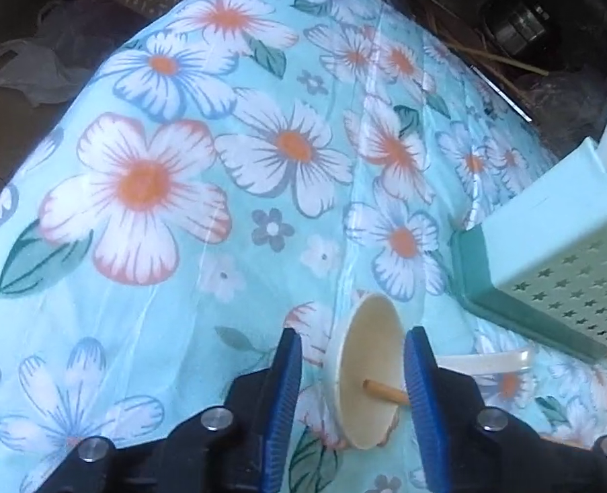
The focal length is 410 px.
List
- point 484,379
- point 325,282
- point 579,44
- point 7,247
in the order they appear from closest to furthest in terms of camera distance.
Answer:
point 7,247 < point 325,282 < point 484,379 < point 579,44

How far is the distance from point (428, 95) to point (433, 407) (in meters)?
0.253

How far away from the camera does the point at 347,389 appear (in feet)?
0.457

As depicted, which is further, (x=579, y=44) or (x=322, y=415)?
(x=579, y=44)

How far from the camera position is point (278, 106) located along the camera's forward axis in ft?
0.596

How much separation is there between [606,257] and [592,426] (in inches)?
5.84

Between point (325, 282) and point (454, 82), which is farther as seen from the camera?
point (454, 82)

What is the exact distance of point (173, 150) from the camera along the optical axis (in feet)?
0.466

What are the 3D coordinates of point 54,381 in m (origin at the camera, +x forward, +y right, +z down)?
(0.095, -0.070, 0.037)

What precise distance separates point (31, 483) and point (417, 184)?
8.78 inches

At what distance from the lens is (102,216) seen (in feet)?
0.393

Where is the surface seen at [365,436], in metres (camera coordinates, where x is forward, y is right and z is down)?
(0.139, 0.021, 0.070)

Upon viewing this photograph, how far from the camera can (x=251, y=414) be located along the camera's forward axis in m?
0.083

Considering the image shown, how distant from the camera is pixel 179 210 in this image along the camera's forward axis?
13.3 centimetres

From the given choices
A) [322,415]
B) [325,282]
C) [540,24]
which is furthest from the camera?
[540,24]

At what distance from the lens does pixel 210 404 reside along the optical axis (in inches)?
4.48

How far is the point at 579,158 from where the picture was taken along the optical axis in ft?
0.555

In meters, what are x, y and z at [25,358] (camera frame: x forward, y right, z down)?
(0.095, -0.079, 0.031)

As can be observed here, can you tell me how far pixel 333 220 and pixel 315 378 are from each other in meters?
0.067

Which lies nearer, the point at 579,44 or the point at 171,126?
the point at 171,126

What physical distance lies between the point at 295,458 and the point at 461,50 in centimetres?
52.4

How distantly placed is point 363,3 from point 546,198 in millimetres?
210

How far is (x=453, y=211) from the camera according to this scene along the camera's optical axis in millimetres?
239
